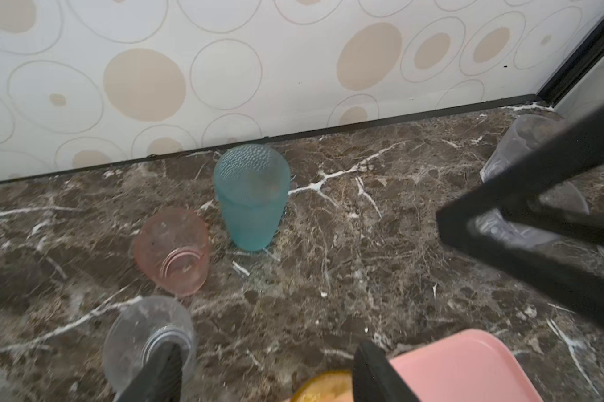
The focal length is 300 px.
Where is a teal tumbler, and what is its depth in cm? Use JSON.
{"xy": [252, 170], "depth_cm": 32.8}
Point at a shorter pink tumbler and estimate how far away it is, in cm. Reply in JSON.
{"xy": [172, 264], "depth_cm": 36.8}
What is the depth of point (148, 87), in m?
0.41
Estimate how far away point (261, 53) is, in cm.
41.8
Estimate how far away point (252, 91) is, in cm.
46.1
